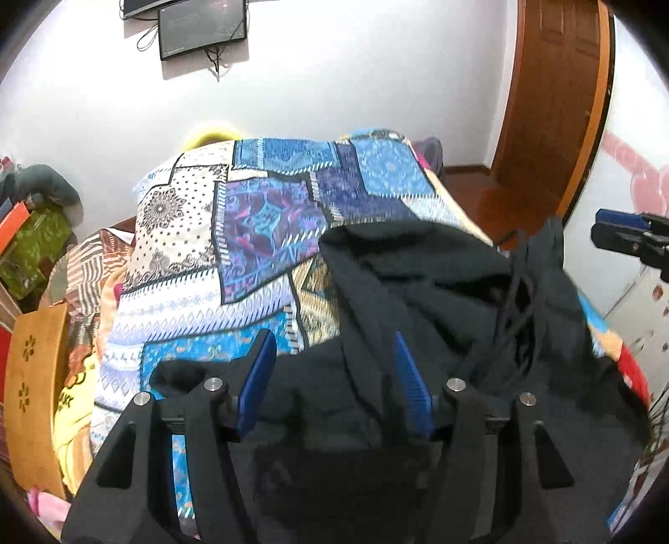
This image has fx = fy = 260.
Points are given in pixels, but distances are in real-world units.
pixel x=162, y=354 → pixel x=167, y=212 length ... 25 centimetres
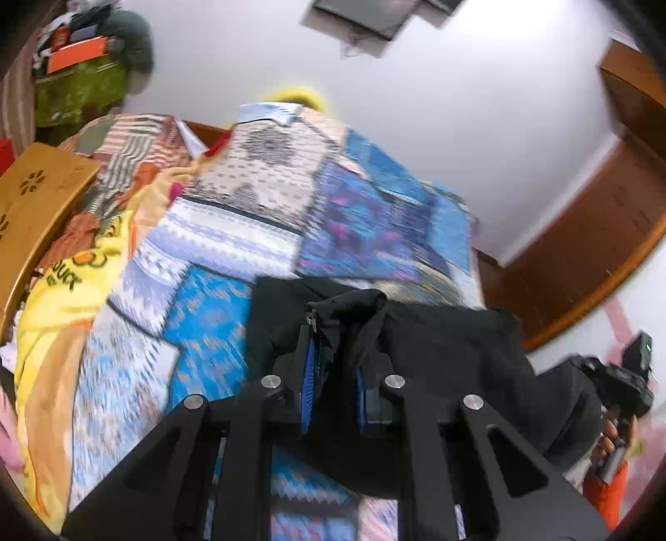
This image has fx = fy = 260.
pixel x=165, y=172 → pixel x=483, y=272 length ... 218 centimetres
